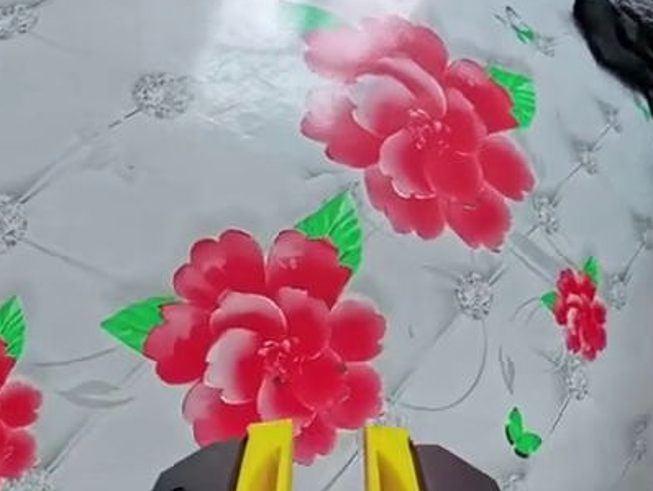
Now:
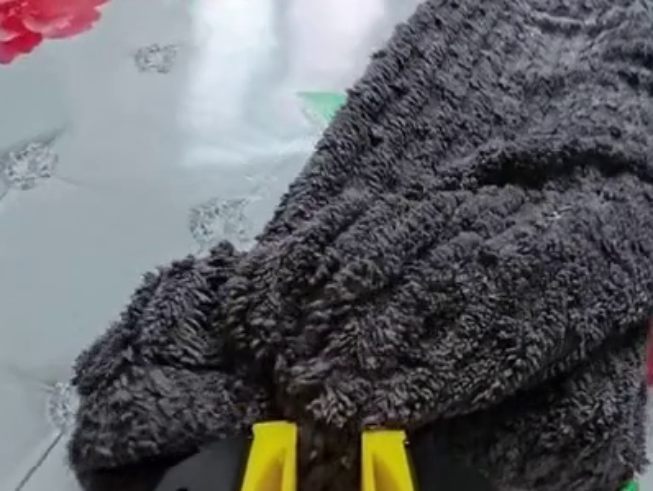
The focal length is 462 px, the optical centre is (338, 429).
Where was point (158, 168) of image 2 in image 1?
[129, 38]
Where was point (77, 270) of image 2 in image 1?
[27, 113]
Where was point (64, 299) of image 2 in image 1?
[8, 137]
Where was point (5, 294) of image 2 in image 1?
out of view
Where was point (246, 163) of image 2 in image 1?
[217, 46]
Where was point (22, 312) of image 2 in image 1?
out of view
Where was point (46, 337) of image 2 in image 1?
out of view
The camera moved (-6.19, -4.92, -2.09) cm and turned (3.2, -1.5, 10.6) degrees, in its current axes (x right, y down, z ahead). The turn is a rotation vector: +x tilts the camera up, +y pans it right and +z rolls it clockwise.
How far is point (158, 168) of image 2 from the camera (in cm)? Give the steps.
In image 1: (129, 38)
Lens distortion: too large to triangulate
Estimated depth ≈ 26.9 cm
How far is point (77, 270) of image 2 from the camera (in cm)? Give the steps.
In image 1: (27, 113)
Lens distortion: too large to triangulate
Estimated depth ≈ 24.3 cm
